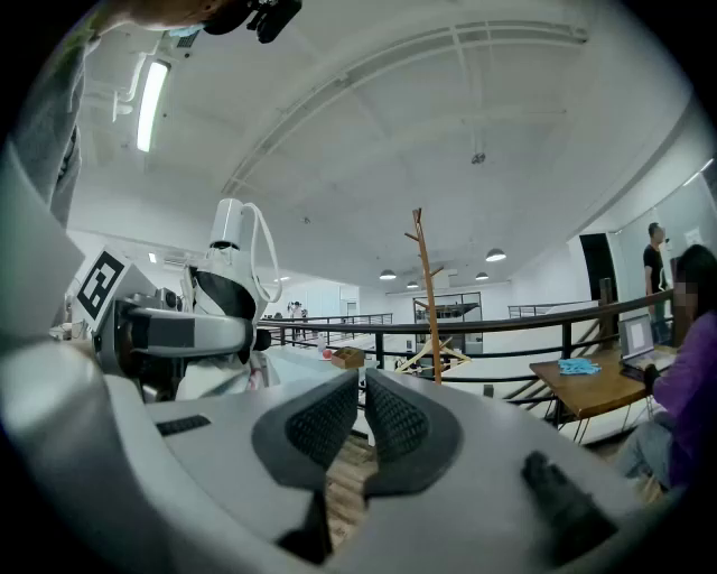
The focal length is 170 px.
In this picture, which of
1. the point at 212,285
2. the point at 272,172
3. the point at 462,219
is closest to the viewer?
the point at 212,285

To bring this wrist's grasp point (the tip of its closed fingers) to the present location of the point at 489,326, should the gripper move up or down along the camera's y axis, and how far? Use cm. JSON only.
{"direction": "down", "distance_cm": 21.0}

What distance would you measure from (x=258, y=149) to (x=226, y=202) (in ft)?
9.580

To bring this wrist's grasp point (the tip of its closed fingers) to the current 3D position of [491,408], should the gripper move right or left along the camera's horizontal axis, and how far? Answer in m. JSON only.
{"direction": "right", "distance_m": 0.061}

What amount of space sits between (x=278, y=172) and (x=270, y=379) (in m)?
3.499

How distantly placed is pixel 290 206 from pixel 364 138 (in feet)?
7.168

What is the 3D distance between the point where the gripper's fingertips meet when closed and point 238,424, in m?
0.073

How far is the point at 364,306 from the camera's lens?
6702 mm

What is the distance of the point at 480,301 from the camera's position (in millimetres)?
6280

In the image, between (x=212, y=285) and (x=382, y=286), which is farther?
(x=382, y=286)

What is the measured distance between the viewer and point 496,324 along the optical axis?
92.8 centimetres

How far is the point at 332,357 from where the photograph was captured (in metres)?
1.197

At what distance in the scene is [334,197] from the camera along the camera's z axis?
3.307 meters

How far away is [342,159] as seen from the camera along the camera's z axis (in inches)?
96.22

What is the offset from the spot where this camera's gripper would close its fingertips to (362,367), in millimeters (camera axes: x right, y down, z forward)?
(22, 510, 1018)

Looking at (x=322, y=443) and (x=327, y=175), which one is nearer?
(x=322, y=443)

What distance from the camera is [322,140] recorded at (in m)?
2.078

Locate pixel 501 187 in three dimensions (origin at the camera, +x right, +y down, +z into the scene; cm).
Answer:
(288.2, -202.7, 257.9)

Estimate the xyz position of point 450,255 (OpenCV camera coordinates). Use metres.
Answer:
(3.173, -1.115, 5.484)

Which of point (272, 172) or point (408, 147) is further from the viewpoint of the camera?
point (272, 172)

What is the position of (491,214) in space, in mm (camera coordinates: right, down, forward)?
(3208, -1770, 3371)

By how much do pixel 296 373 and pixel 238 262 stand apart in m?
1.060

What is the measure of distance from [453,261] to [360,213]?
163.58 inches

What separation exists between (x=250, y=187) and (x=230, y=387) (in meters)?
3.790

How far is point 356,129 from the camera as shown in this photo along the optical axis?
76.04 inches

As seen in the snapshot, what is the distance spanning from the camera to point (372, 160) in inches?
97.31

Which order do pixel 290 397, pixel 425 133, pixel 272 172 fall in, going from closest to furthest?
pixel 290 397
pixel 425 133
pixel 272 172
